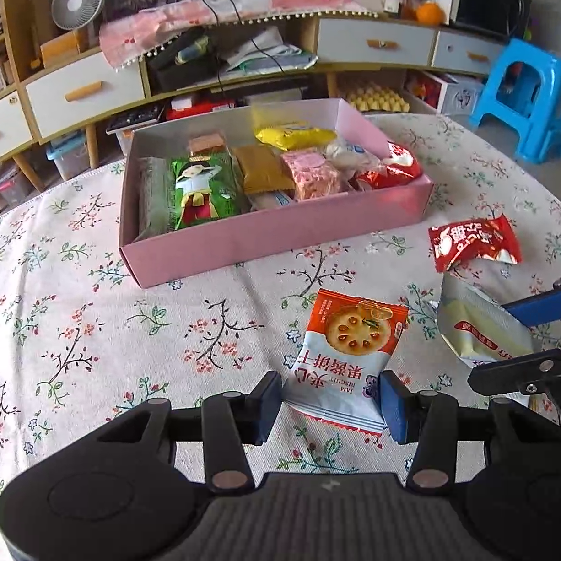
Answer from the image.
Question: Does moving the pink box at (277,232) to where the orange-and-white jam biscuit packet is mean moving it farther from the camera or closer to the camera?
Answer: closer

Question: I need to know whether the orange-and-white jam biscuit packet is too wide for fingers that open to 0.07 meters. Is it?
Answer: No

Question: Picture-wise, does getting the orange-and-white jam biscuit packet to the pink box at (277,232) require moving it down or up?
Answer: up

